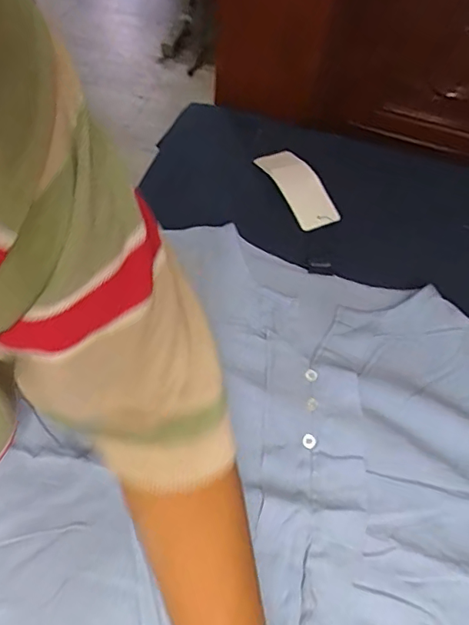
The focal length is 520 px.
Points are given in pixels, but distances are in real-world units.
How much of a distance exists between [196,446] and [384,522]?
19.4 cm

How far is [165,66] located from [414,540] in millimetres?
2616

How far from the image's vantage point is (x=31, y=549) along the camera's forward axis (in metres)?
0.355

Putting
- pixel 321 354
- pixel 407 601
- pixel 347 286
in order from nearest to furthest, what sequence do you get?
pixel 407 601, pixel 321 354, pixel 347 286

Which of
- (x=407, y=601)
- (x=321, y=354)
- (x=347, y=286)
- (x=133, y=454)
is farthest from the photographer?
(x=347, y=286)

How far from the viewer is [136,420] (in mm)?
267

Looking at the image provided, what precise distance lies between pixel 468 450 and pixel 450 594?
0.363ft

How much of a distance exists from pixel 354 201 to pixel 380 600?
45.3 centimetres

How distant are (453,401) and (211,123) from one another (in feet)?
1.392

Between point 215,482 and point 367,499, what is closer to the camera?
point 215,482

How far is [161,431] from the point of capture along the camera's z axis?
0.875 ft

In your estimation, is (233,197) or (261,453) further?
(233,197)

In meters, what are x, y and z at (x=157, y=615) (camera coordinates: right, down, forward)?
(-0.051, 0.203, 0.341)

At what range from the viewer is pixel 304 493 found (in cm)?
39.1

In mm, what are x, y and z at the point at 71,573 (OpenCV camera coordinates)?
(-112, 179, 350)

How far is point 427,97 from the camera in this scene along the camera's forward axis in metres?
0.630

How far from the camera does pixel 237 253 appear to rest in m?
0.515

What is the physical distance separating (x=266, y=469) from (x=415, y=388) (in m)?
0.148

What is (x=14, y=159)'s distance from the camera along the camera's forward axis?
167mm

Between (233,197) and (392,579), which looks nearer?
(392,579)

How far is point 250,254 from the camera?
0.524 metres

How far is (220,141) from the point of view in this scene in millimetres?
620

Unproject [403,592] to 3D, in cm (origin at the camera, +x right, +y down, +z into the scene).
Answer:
(11.9, 19.7, 35.9)
